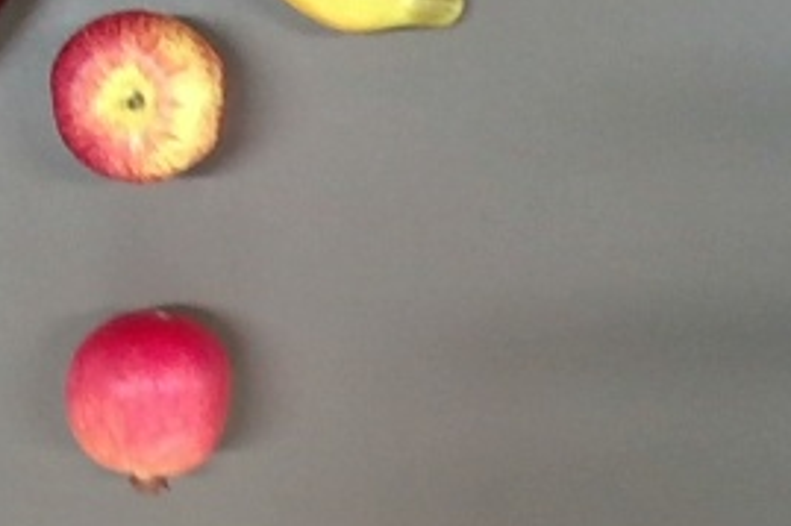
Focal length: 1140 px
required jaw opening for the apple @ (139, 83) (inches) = 2.8
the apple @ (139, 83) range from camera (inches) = 18.7
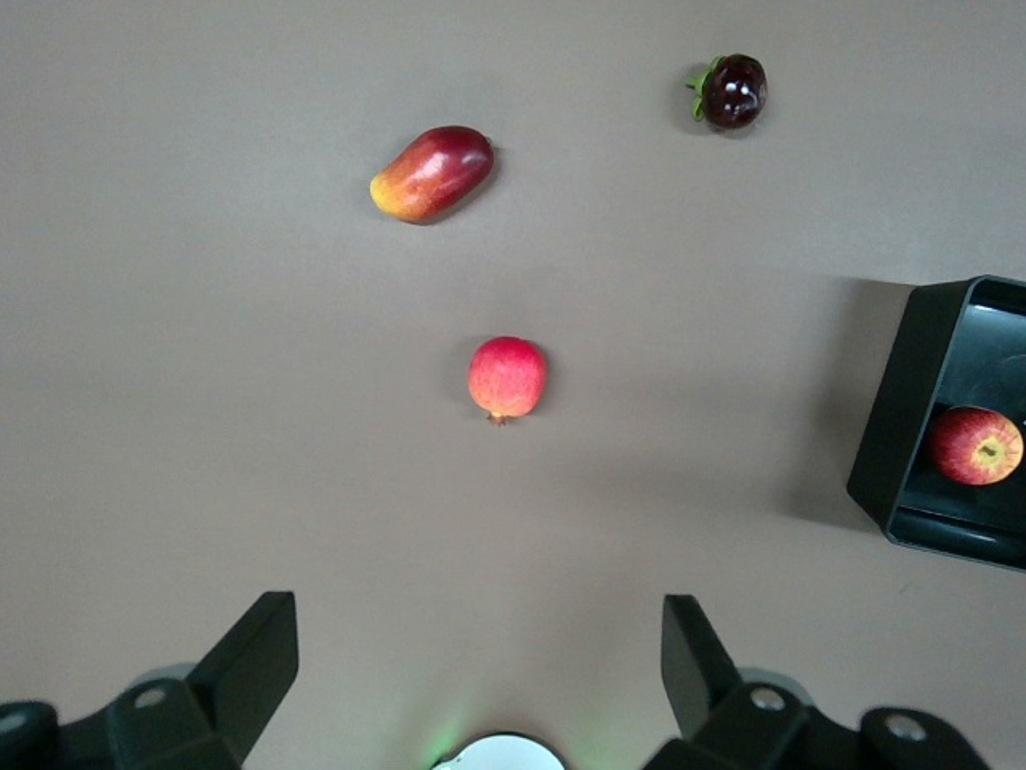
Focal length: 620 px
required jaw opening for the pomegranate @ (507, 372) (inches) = 2.8
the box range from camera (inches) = 21.3
